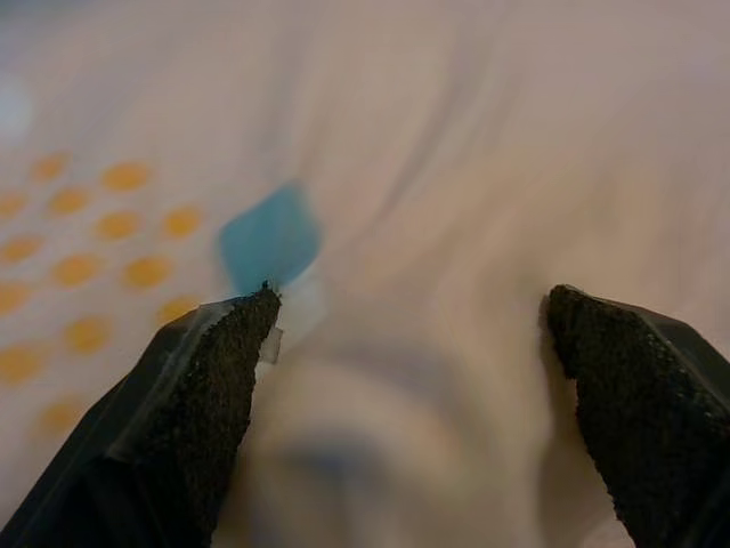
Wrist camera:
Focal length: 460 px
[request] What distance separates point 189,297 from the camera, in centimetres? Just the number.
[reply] 11.7
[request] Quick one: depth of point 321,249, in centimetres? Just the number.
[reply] 12.0
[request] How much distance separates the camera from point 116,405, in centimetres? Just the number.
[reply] 6.2
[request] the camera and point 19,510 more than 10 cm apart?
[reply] No.
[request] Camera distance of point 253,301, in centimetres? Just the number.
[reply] 9.4
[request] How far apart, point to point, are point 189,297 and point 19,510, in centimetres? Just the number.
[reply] 6.4
